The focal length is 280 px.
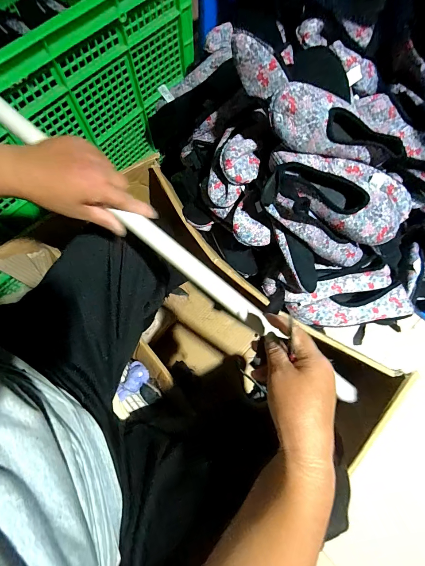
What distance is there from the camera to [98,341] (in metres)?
0.431

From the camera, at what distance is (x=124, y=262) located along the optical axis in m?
0.427

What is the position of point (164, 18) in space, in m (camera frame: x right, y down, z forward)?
(-0.102, -0.569, 0.604)

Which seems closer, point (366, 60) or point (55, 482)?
point (55, 482)

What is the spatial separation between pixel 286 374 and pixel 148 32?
2.385 ft

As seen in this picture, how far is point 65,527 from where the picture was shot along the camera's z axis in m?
0.248

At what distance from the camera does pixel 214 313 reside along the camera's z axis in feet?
2.738

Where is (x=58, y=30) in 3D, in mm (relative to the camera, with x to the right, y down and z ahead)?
(-253, -414, 460)

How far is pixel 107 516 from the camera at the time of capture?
31.6 centimetres

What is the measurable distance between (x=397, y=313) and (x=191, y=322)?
0.505 m

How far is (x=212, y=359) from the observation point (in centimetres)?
79.4

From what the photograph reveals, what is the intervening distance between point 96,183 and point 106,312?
20.3 cm

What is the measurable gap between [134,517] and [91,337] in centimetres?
23.6

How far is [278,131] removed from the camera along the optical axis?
457 millimetres

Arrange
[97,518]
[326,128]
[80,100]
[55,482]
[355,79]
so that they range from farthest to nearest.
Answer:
1. [80,100]
2. [355,79]
3. [326,128]
4. [97,518]
5. [55,482]

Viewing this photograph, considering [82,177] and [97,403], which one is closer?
[82,177]

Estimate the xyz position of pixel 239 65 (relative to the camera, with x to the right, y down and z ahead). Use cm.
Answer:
(4.4, -35.0, 45.2)

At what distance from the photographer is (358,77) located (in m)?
0.502

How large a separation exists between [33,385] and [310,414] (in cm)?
33.6

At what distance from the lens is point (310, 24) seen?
0.527m

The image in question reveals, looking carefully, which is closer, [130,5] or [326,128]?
[326,128]

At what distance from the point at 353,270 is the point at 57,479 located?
0.568m

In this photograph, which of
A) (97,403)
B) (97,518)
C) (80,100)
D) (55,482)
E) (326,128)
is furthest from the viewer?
(80,100)
